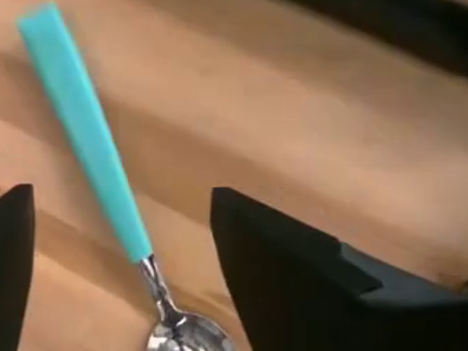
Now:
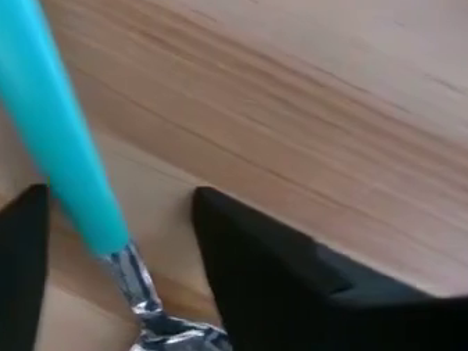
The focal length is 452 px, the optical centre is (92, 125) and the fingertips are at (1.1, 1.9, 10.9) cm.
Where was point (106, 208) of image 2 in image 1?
[137, 228]
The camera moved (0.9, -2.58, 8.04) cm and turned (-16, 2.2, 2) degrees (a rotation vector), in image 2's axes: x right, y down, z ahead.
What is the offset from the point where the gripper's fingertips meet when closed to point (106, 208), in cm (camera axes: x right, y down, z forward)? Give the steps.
In image 1: (137, 228)
Lens distortion: small
Corrected for the turn = (137, 228) rotated by (16, -2.2, -2) degrees = (120, 99)
Disparity in y = 99 − 208 = -109 px
Pixels from centre = 99 − 125 = -26 px
Depth = (focal length × move down − pixels from centre × move ahead) ÷ disparity = (452 × (-2.58) − (-26) × 8.04) ÷ (-109) = (-1166.16 − (-209.04)) ÷ (-109) = -957.12 ÷ (-109) = 8.8 cm
Right of the camera = (x − centre x) × depth ÷ focal length = (106 − 92) × 8.8 ÷ 452 = 0.3 cm
Down from the camera = (y − centre y) × depth ÷ focal length = (208 − 125) × 8.8 ÷ 452 = 1.6 cm
From the fingertips = (right, down, depth) − fingertips = (0.3, 1.6, 8.8) − (1.1, 1.9, 10.9) = (-0.8, -0.3, -2.1) cm
Between the fingers? yes
